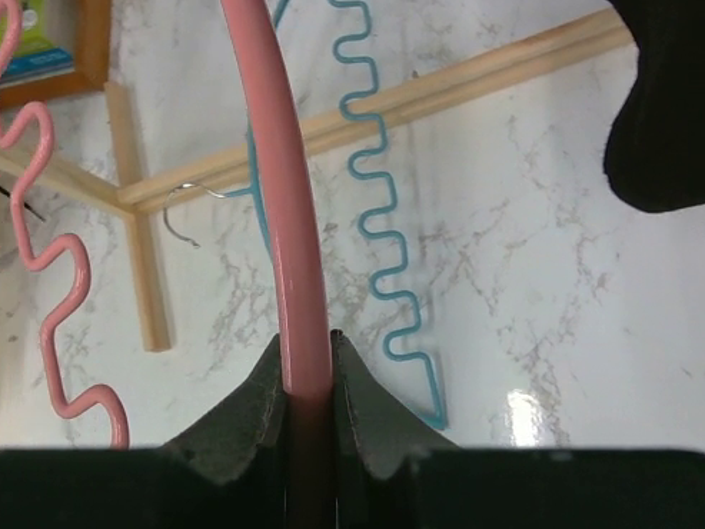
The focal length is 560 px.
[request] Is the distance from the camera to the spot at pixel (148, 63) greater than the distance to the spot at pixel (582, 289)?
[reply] yes
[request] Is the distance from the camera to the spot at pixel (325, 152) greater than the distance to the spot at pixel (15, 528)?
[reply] yes
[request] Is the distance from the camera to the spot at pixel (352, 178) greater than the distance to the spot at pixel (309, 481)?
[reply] yes
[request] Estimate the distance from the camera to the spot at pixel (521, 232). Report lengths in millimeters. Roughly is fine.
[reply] 445 mm
